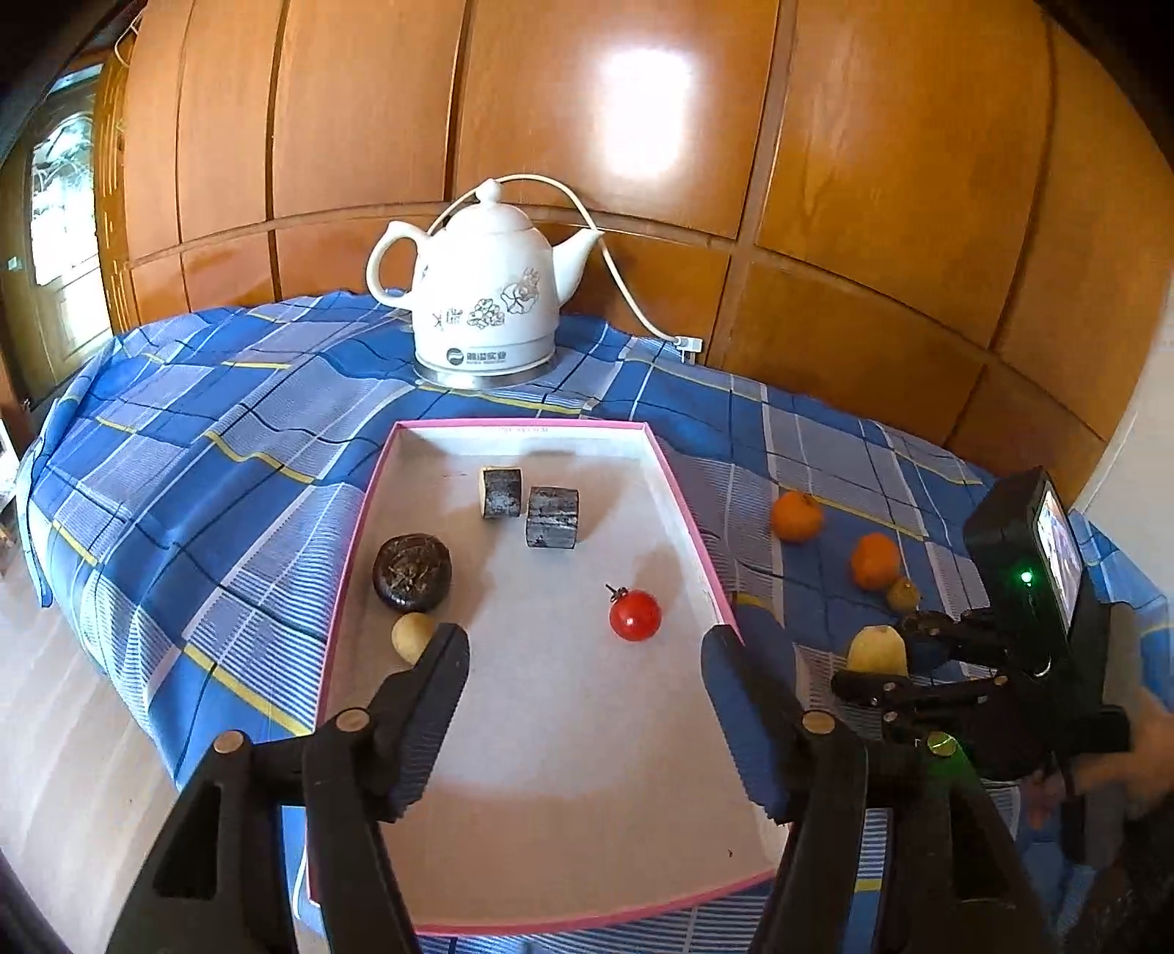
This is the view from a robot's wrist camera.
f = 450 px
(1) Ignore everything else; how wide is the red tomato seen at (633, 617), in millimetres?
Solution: 26
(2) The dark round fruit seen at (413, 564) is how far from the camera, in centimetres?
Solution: 21.6
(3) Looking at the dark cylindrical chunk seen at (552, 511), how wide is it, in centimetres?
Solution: 2.8
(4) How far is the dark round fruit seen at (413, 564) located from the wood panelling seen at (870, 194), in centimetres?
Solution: 59.2
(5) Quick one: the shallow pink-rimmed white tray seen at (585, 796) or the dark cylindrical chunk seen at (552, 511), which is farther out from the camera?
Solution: dark cylindrical chunk
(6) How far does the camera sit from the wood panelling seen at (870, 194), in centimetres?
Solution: 34.3
